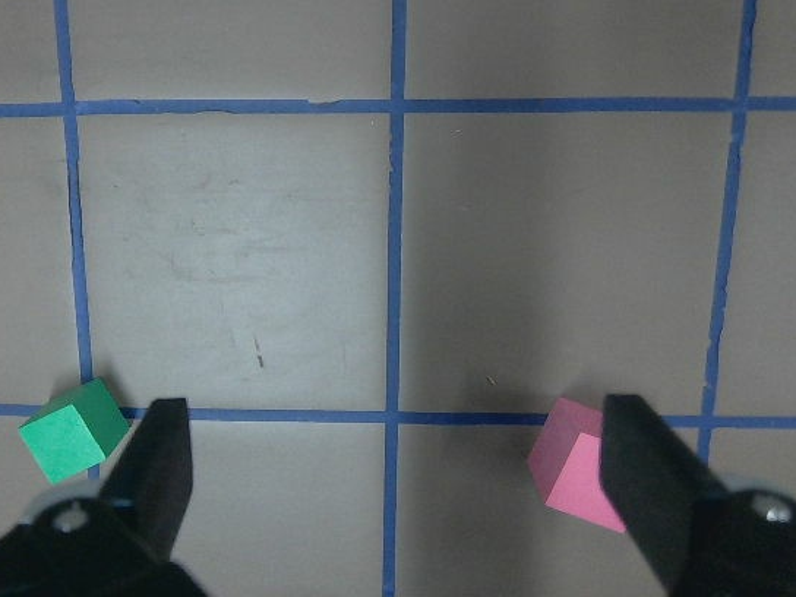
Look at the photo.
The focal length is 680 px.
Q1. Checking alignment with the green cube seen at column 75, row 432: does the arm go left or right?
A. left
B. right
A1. A

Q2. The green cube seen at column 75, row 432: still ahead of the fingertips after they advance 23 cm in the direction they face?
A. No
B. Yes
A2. B

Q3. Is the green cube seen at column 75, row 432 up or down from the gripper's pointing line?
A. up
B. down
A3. B

